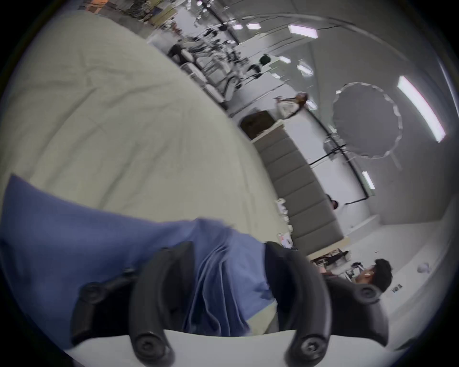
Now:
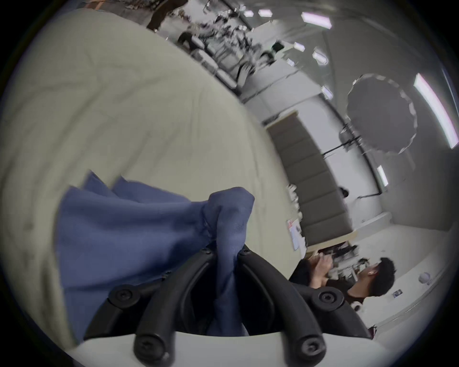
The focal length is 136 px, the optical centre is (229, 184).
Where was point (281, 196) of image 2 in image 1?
[271, 210]
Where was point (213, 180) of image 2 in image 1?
[205, 197]
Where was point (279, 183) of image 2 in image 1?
[268, 197]
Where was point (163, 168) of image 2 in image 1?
[153, 184]
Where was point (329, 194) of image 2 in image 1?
[318, 204]
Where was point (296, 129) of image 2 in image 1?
[282, 142]
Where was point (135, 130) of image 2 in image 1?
[123, 141]
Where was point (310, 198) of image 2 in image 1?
[298, 210]
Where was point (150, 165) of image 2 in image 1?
[138, 180]
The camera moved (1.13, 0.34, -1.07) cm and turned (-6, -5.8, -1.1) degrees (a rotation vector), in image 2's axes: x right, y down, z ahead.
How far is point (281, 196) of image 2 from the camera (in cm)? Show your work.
Match in image 1: (271, 210)
Lens distortion: small
Corrected for the turn = (271, 210) rotated by (6, 5.8, 1.1) degrees = (285, 197)
Parallax in x = 285 − 281 = 4 px, too small to triangulate
Depth by eye ≈ 65.3 cm
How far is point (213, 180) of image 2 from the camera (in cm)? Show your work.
Match in image 1: (205, 197)
Lens distortion: small
Corrected for the turn = (205, 197) rotated by (6, 5.8, 1.1) degrees = (219, 182)
Parallax in x = 219 − 213 = 6 px, too small to triangulate
Depth by eye ≈ 25.9 cm
